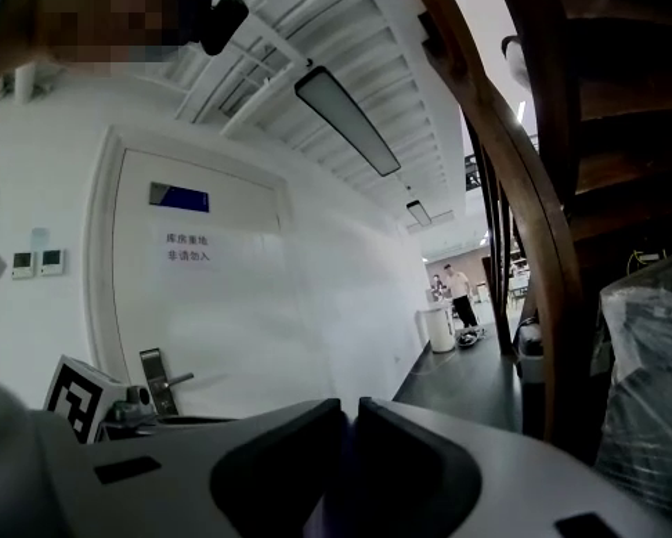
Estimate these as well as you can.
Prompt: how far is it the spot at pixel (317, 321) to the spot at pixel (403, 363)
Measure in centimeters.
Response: ~152.7 centimeters

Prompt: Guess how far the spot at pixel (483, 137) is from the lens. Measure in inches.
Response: Roughly 27.7 inches.

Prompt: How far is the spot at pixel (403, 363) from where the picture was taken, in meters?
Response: It's 2.247 meters away.

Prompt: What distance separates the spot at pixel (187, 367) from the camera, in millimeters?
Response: Maybe 641 millimeters.

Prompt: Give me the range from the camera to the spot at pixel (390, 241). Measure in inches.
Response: 124.8 inches or so.

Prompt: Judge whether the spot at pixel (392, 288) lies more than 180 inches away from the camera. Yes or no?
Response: no

